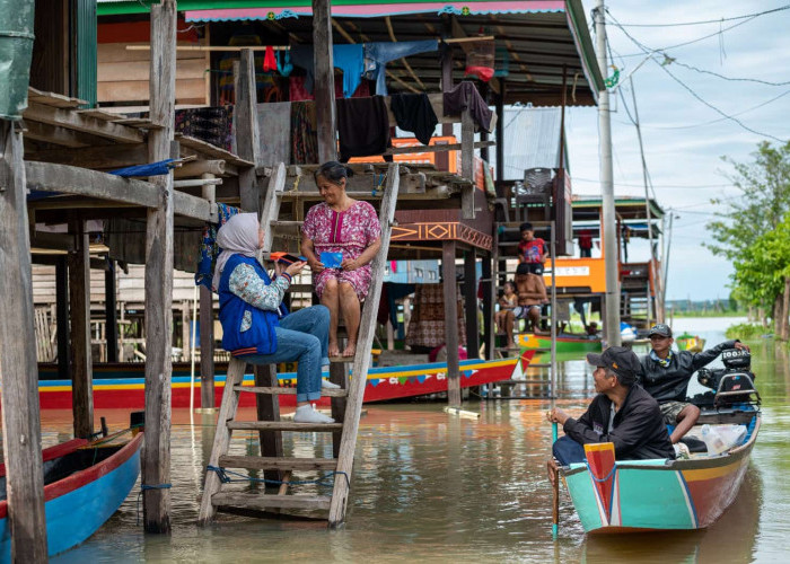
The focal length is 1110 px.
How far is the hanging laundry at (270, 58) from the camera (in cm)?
1603.1
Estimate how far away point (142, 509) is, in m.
7.871
